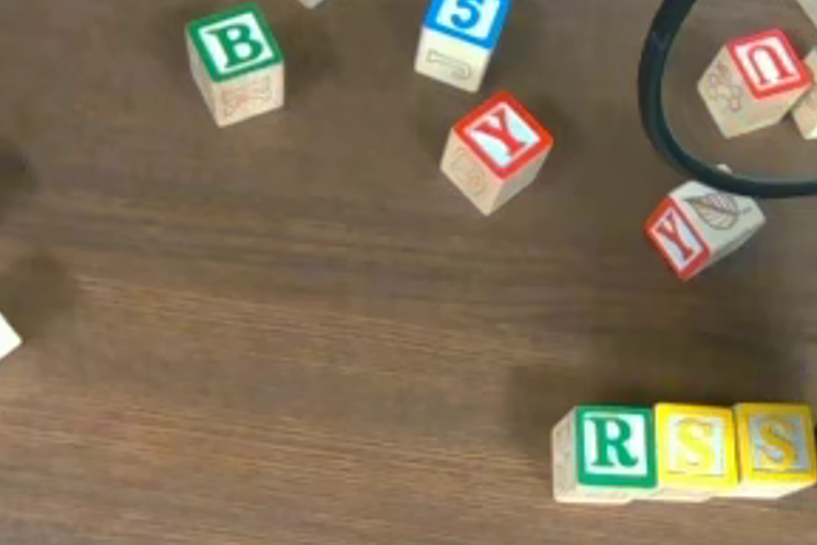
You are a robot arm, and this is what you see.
<question>Distance of the green-faced cube seen at (x=239, y=61) relative to the red-and-white cube seen at (x=497, y=151)?
[1] 5.8 cm
[2] 10.6 cm</question>
<answer>[2]</answer>
<question>How wide is the red-and-white cube seen at (x=497, y=151), for grasping purposes?
[1] 4.1 cm
[2] 8.7 cm</question>
<answer>[1]</answer>
<question>Measure the width of the green-faced cube seen at (x=239, y=61) from the image.
[1] 7.2 cm
[2] 14.8 cm
[3] 3.6 cm
[4] 1.7 cm</question>
<answer>[3]</answer>
